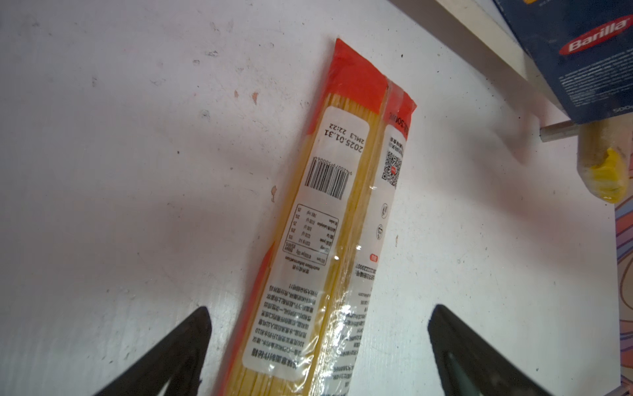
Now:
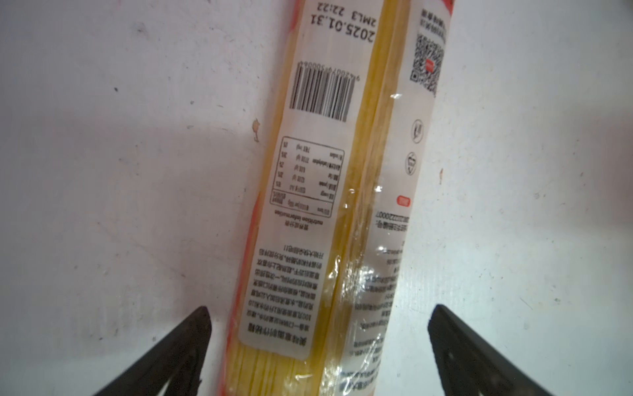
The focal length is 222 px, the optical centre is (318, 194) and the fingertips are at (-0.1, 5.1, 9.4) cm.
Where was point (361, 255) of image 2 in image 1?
[344, 296]
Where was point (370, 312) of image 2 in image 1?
[346, 342]
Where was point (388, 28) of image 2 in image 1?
[370, 146]
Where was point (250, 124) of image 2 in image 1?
[269, 189]
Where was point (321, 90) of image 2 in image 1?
[327, 177]
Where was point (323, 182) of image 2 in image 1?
[323, 239]
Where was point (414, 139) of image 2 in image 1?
[382, 215]
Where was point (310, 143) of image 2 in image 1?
[316, 211]
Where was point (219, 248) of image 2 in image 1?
[231, 283]
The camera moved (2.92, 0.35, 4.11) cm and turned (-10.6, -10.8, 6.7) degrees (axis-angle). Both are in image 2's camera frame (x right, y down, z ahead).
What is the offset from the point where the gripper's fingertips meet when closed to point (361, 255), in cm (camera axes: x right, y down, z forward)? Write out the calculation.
In image 1: (344, 296)
Lens distortion: small
Corrected for the turn = (344, 296) rotated by (10.6, 10.8, -6.7) degrees = (394, 247)
Disparity in x = 394 - 361 = 33 px
Pixels from centre = 394 - 318 = 76 px
Depth = (focal length * move right - pixels from centre * move ahead) / disparity = (222 * 2.92 - 76 * 4.11) / 33 = (648.24 - 312.36) / 33 = 335.88 / 33 = 10.2 cm
Right of the camera ~ 2.0 cm
Down from the camera ~ 2.6 cm
Offset = (right, down, depth) - fingertips = (2.0, 2.6, 10.2) - (-0.1, 5.1, 9.4) = (2.1, -2.5, 0.8) cm
Is that point where the fingertips would close? no
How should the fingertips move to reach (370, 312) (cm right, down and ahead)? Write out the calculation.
In image 1: (346, 342)
Lens distortion: small
Corrected for the turn = (346, 342) rotated by (10.6, 10.8, -6.7) degrees = (399, 288)
Disparity in x = 399 - 370 = 29 px
Pixels from centre = 399 - 318 = 81 px
Depth = (focal length * move right - pixels from centre * move ahead) / disparity = (222 * 2.92 - 81 * 4.11) / 29 = (648.24 - 332.91) / 29 = 315.33 / 29 = 10.9 cm
Right of the camera ~ 2.5 cm
Down from the camera ~ 5.4 cm
Offset = (right, down, depth) - fingertips = (2.5, 5.4, 10.9) - (-0.1, 5.1, 9.4) = (2.6, 0.3, 1.5) cm
Is that point where the fingertips would close? maybe
